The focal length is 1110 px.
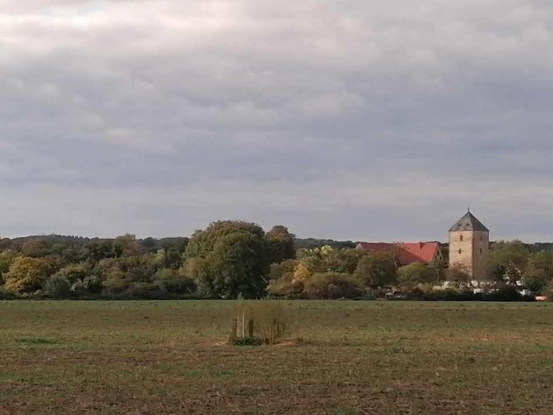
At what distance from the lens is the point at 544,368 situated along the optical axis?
21113 mm

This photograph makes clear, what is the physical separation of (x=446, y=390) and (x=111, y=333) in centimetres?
1917

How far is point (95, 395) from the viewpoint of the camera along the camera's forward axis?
16561 millimetres

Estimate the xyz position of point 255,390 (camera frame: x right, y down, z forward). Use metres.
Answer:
(-0.33, 2.85, 17.20)

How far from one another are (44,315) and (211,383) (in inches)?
1356

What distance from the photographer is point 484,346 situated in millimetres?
28451

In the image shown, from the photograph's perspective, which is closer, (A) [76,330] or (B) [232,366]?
(B) [232,366]

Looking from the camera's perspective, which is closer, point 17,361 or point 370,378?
point 370,378

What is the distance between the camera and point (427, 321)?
150 ft

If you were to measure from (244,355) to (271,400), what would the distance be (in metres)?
8.54

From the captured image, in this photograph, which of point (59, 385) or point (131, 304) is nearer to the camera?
point (59, 385)

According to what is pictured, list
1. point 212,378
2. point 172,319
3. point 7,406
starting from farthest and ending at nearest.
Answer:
point 172,319
point 212,378
point 7,406

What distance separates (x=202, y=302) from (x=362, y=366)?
5794 centimetres

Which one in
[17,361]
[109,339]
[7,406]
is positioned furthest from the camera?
[109,339]

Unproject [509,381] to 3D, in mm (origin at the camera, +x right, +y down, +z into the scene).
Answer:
(3889, 2906, 18565)

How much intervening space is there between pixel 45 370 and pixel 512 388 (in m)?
8.56

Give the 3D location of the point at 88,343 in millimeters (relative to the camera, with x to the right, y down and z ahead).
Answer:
(-4979, 3596, 29225)

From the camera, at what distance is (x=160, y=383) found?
60.2ft

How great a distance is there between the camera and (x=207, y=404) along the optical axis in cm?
1561

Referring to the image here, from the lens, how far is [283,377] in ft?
62.8

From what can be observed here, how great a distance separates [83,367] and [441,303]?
5922 centimetres

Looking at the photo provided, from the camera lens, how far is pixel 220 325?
134 ft

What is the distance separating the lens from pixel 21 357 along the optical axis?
23.6m
